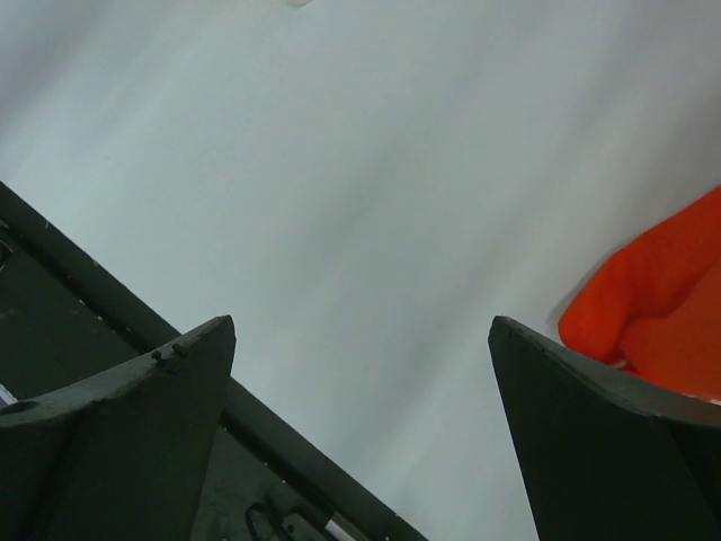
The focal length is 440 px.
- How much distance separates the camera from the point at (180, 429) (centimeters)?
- I'd estimate 10.6 centimeters.
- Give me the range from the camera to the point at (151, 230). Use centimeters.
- Maybe 47.1 centimeters.
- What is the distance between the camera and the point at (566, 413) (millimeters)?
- It's about 95 millimeters away.
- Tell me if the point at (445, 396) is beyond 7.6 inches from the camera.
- yes
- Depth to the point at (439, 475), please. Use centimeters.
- Roughly 40.0 centimeters.
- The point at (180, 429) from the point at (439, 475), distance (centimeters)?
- I'd say 34.8 centimeters.
